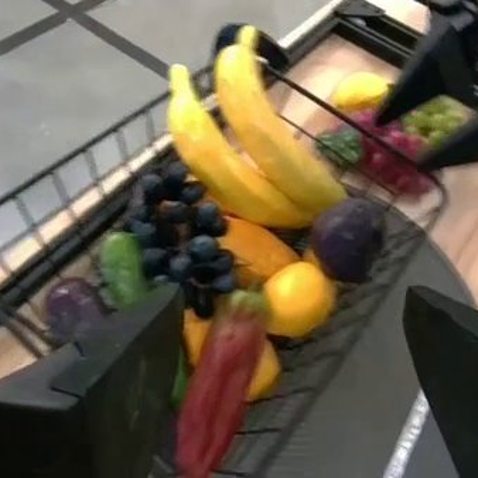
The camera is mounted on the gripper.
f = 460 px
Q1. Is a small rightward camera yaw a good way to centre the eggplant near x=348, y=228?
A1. yes

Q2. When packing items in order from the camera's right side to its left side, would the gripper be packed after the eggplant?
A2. yes

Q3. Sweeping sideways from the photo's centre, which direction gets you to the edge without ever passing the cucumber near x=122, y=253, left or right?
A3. right

